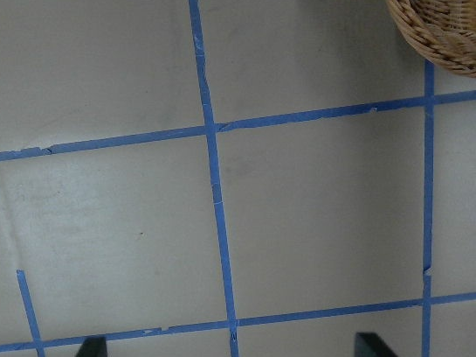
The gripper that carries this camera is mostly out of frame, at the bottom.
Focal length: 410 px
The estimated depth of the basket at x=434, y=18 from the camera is 40.0 cm.
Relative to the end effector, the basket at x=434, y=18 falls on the right.
